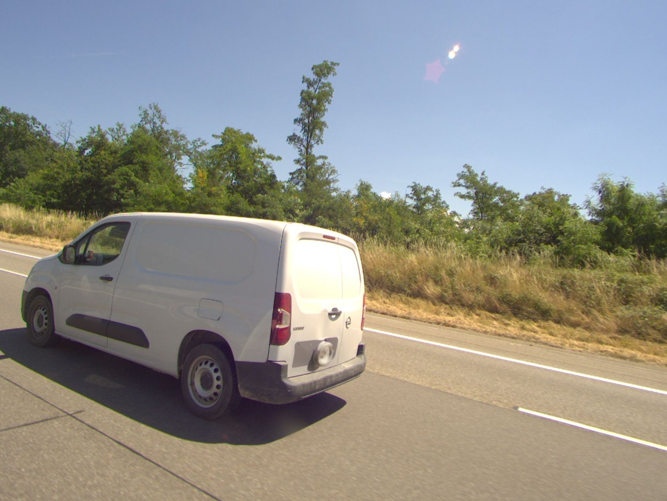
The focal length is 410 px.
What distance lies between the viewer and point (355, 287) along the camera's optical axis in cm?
306

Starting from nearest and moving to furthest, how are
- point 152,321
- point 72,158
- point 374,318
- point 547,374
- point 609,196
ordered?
point 374,318 → point 152,321 → point 547,374 → point 609,196 → point 72,158

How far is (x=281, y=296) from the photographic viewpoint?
332cm

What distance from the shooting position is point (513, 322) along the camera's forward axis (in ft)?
45.1

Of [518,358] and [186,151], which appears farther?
[186,151]

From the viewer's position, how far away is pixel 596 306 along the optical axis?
535 inches

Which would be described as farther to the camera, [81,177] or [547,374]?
[81,177]

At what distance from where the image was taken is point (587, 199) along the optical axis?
974 inches

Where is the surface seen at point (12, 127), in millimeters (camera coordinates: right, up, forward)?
(-56400, 20646, 71606)

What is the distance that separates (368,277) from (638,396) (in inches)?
258

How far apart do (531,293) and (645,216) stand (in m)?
12.1

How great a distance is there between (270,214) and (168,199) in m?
10.7

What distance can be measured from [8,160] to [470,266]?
3310 inches

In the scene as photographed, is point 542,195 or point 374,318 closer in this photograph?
point 374,318

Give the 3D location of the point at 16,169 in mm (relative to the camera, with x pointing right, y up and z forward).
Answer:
(-46048, 11329, 59029)

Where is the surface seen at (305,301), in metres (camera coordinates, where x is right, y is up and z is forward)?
(-0.22, -0.38, 3.18)

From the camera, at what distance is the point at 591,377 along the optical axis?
808 centimetres

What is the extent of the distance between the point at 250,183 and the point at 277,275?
29.1 metres

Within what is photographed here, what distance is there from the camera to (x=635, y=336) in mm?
12306

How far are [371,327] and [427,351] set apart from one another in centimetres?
597

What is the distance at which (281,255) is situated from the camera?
11.3ft

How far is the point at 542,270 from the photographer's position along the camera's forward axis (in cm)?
1544

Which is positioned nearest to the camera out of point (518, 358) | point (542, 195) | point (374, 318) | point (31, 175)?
point (374, 318)
